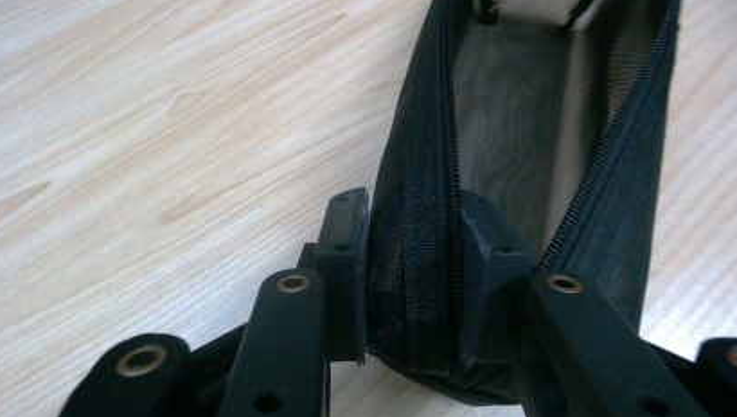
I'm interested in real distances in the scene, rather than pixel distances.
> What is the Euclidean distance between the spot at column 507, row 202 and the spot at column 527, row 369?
10.3 cm
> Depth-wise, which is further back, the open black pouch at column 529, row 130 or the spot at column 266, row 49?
The spot at column 266, row 49
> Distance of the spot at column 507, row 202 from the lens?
16.4 cm
